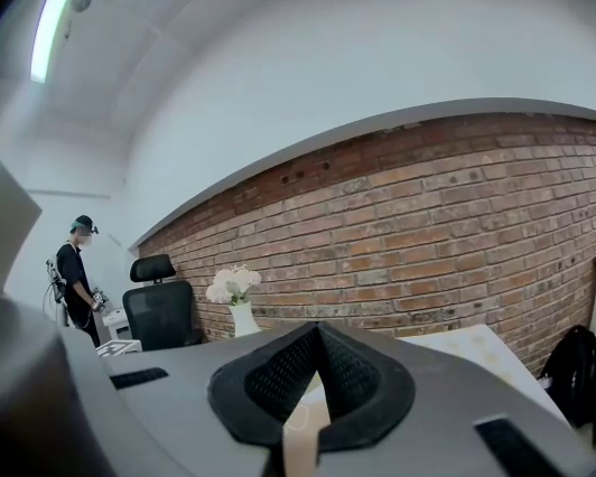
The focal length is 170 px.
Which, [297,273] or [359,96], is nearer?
[359,96]

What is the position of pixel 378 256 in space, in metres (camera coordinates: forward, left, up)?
(0.577, -0.293, -0.068)

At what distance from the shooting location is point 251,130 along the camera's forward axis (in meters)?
0.665

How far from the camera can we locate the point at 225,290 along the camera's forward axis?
396 mm

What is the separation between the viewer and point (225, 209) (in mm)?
945

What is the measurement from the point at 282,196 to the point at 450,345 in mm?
804

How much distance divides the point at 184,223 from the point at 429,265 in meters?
1.504

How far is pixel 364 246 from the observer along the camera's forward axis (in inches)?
23.62

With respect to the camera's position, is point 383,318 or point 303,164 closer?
point 383,318

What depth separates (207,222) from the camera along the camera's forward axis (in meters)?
1.030

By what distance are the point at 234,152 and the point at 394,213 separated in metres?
0.723

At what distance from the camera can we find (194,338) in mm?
708

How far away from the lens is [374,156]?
22.58 inches

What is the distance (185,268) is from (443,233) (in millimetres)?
1563

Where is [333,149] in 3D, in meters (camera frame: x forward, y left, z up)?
(0.648, -0.141, 0.373)

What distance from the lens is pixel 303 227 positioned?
71.9 cm

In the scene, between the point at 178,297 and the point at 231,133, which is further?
the point at 178,297

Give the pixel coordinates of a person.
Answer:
(75,274)
